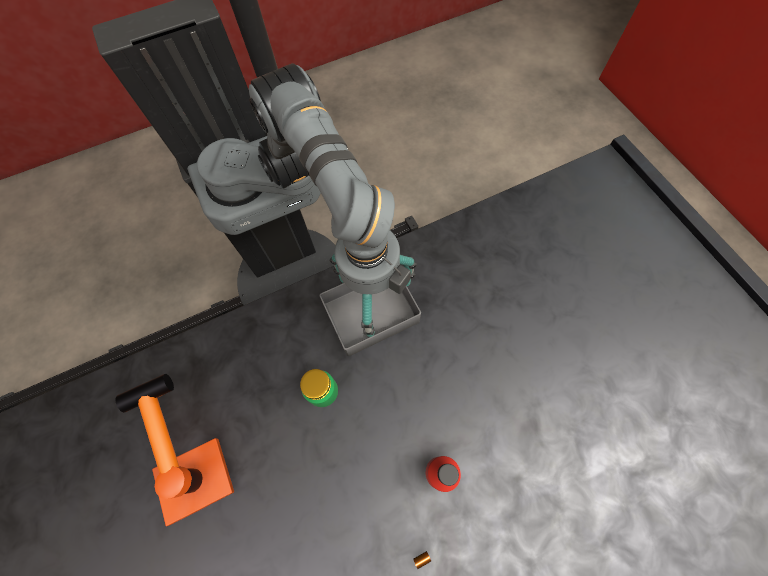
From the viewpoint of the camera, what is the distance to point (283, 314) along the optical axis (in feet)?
3.089

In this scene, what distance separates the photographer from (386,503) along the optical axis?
2.577 ft

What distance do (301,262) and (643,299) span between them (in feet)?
3.891

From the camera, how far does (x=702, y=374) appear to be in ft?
2.841

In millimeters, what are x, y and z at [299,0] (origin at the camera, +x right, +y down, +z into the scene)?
(-431, -1466, 2098)

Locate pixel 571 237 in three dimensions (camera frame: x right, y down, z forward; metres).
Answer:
(0.457, -0.123, 1.002)

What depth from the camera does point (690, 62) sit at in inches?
73.76

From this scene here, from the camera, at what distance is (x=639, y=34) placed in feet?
6.678

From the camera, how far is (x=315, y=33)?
2.282 meters

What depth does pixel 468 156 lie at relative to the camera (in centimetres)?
217.0

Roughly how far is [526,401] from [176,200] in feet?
6.460

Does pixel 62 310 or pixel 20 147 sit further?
pixel 20 147

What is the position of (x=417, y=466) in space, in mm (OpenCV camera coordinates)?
(66, 351, 809)

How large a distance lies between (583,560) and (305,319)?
0.710 metres

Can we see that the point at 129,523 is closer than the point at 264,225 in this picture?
Yes

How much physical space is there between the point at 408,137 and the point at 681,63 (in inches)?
51.56

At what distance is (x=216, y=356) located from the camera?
2.974 feet

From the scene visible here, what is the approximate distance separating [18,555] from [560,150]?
8.086 feet

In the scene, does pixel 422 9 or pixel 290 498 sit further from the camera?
pixel 422 9

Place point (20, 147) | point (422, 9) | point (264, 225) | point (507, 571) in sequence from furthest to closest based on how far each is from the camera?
point (422, 9), point (20, 147), point (264, 225), point (507, 571)

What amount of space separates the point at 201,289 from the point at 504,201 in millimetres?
1454

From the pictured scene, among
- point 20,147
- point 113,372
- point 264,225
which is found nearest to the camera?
point 113,372

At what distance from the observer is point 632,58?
6.962 ft
